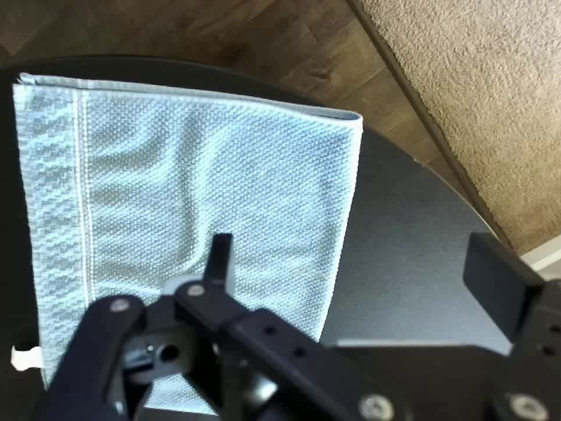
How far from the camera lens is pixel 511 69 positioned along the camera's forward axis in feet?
4.04

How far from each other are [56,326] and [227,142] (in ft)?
1.04

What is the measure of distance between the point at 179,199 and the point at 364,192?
0.651 feet

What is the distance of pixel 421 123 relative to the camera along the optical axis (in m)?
1.29

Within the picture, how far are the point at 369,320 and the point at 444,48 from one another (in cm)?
95.2

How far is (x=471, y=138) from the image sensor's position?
4.307ft

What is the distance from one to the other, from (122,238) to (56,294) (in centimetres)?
11.5

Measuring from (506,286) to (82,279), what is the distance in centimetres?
46.6

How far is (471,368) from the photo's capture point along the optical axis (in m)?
0.09

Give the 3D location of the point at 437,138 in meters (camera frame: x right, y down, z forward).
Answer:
(0.476, -0.217, 1.308)

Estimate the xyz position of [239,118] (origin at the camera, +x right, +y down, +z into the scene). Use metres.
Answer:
(-0.040, -0.090, 0.418)

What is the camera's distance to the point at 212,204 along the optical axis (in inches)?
17.96

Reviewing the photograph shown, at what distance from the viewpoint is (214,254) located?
13.8 cm

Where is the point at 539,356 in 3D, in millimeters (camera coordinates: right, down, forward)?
(50, 29, 84)

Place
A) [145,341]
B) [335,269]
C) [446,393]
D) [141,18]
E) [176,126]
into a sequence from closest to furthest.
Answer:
[446,393] → [145,341] → [176,126] → [335,269] → [141,18]

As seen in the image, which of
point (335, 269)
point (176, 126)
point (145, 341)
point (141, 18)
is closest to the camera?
point (145, 341)

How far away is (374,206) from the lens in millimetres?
470

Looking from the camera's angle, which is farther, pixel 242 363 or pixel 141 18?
pixel 141 18

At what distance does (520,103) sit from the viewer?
1272 millimetres

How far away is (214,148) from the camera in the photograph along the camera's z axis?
0.43 metres

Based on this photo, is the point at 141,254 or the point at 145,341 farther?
the point at 141,254

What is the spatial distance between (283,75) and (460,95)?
0.52m
